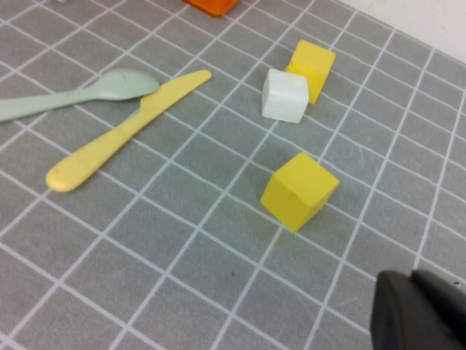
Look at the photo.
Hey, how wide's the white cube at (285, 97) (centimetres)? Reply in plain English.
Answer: Something like 4.0 cm.
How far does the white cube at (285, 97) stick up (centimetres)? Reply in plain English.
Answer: Its top is 2.9 cm up.
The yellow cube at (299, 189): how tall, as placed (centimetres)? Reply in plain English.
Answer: It stands 3.6 cm high.
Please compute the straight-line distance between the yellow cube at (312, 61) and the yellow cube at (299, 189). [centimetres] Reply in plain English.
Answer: It comes to 14.4 cm.
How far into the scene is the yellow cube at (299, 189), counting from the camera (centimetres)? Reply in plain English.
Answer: Roughly 29.8 cm.
